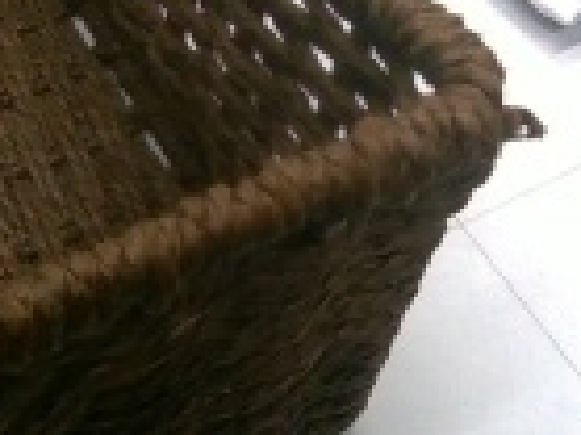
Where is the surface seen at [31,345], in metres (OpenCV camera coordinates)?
(-0.028, 0.014, 0.100)

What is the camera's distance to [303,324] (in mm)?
149

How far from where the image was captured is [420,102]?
0.12 meters

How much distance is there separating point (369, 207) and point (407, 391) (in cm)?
12.3

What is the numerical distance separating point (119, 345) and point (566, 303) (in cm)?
16.5

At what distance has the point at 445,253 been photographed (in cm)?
25.3

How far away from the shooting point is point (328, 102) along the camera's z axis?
160mm

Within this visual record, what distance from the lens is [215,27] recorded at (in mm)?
191

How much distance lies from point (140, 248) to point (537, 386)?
0.16 m

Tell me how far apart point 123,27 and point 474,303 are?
4.91 inches

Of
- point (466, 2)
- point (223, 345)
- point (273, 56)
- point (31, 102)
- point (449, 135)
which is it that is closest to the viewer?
point (449, 135)

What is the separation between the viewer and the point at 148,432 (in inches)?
6.03

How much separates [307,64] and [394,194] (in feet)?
0.18

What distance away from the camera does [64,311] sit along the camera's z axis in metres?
0.10

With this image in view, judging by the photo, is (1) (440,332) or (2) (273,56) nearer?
(2) (273,56)

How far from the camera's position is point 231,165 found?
21.2 cm

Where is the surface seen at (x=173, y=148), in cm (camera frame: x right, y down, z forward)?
(-3.3, -2.0, 25.7)

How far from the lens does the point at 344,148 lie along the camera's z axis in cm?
11.4

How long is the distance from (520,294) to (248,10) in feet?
0.39

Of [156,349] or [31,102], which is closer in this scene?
[156,349]

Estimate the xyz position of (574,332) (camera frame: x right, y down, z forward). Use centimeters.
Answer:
(7.5, 3.0, 24.2)

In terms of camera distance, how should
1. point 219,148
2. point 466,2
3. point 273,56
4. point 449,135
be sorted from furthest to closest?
1. point 466,2
2. point 219,148
3. point 273,56
4. point 449,135

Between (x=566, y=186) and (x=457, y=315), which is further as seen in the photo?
(x=566, y=186)
